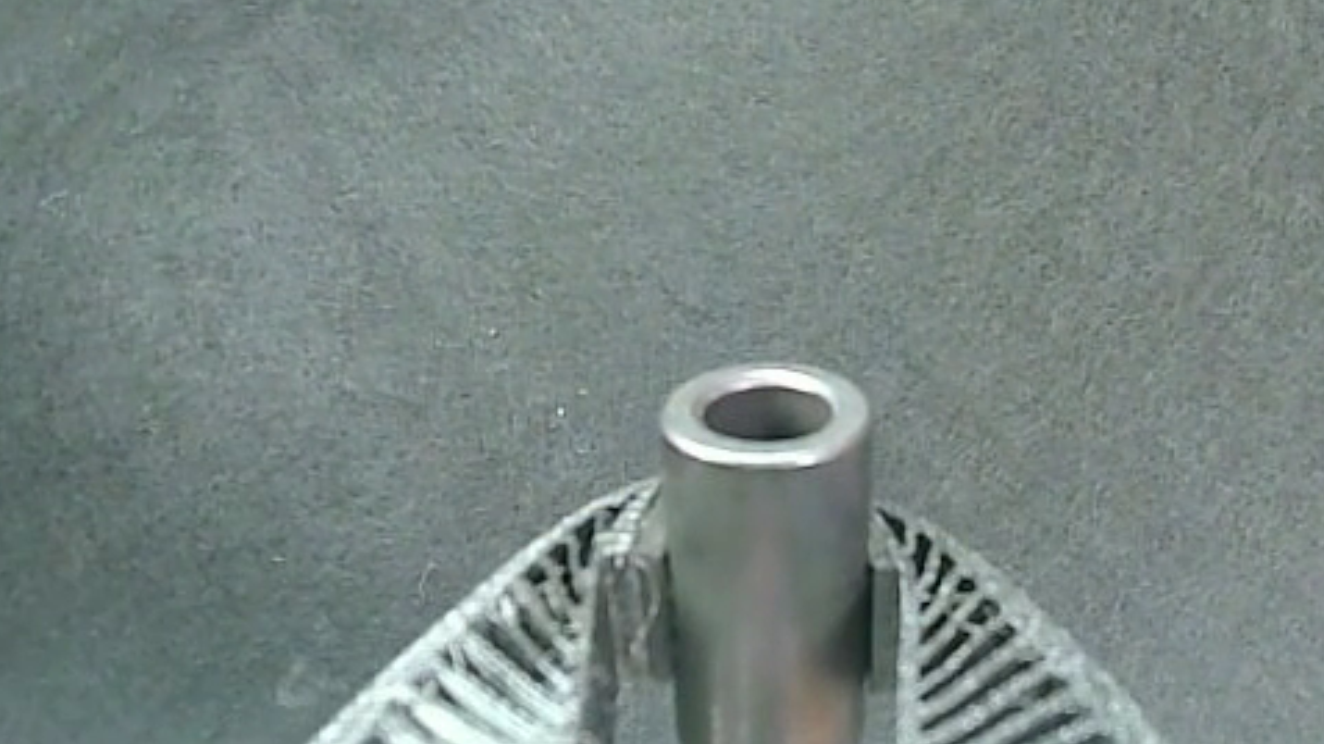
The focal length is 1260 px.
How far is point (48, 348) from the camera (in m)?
0.236
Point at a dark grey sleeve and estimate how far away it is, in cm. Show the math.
Location: (764, 576)
Edge pixels: (667, 578), (872, 578)
Apparent size = 872 - 667 = 205 px
Actual size ≈ 2.0 cm
Depth = focal length * actual size / apparent size = 1260 * 2.0 / 205 = 12.3 cm
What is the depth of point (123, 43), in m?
0.256
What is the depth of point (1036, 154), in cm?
25.0
